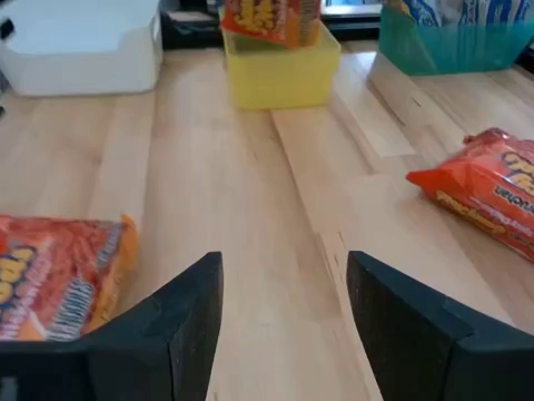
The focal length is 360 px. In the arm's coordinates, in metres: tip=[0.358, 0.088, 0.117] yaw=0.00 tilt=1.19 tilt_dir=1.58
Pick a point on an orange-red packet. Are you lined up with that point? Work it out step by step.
Orange-red packet: at (523, 191)
Going straight down, the gripper lands: below the picture
Offset right in the picture ≈ 0.189 m
Offset up in the picture ≈ 0.137 m
Picture right, in the arm's axes = (cos(yaw), sin(yaw)) = (cos(0.00), sin(0.00)) = (1.000, 0.000)
Picture up, in the arm's axes = (-sin(yaw), cos(yaw)) = (0.000, 1.000)
Move = offset right × picture right + offset up × picture up = 0.189 × (1.000, 0.000) + 0.137 × (0.000, 1.000) = (0.189, 0.137) m
Goal = tip + move = (0.358, 0.088) + (0.189, 0.137) = (0.547, 0.225) m
Length of the move = √(0.189² + 0.137²) = 0.233 m
Lined up (within 0.02 m)? 0.233 ≥ 0.02, so no
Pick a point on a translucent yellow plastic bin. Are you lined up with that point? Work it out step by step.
Translucent yellow plastic bin: at (278, 76)
Going straight down, the gripper lands: below the picture
Offset right in the picture ≈ 0.013 m
Offset up in the picture ≈ 0.321 m
Picture right, in the arm's axes = (cos(yaw), sin(yaw)) = (cos(0.00), sin(0.00)) = (1.000, 0.000)
Picture up, in the arm's axes = (-sin(yaw), cos(yaw)) = (0.000, 1.000)
Move = offset right × picture right + offset up × picture up = 0.013 × (1.000, 0.000) + 0.321 × (0.000, 1.000) = (0.013, 0.321) m
Goal = tip + move = (0.358, 0.088) + (0.013, 0.321) = (0.371, 0.409) m
Length of the move = √(0.013² + 0.321²) = 0.321 m
Lined up (within 0.02 m)? 0.321 ≥ 0.02, so no
